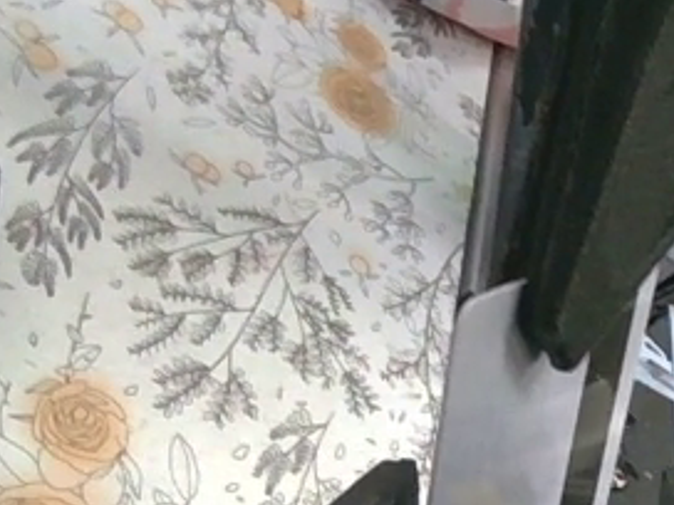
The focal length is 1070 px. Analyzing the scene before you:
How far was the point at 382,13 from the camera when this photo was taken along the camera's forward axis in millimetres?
538

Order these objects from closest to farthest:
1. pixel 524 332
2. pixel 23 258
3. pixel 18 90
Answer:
1. pixel 524 332
2. pixel 23 258
3. pixel 18 90

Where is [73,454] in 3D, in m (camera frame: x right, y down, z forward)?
(-0.069, 0.055, 0.302)

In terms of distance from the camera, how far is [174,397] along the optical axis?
331 millimetres

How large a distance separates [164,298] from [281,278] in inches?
1.89

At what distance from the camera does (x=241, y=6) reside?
0.473 m

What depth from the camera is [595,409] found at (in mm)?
144

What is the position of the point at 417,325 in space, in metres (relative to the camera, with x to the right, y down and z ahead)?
(0.032, 0.028, 0.412)

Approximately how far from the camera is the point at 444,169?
0.487m

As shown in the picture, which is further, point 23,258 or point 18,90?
point 18,90

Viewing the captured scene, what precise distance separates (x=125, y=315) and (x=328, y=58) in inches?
7.47

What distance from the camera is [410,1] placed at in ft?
1.838

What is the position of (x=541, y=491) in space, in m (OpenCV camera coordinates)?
(0.028, 0.033, 0.143)

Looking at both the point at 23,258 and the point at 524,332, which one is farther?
the point at 23,258

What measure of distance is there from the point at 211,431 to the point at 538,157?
22.6 centimetres

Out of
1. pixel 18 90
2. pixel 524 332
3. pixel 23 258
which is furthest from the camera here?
pixel 18 90

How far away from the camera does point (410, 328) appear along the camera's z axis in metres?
0.408

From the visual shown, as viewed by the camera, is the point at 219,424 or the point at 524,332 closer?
the point at 524,332

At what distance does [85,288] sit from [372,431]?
4.05 inches

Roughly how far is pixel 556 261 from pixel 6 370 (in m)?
0.219

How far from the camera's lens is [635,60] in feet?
0.374

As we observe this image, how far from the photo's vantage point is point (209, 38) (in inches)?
17.60

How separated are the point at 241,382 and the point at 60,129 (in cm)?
10.2
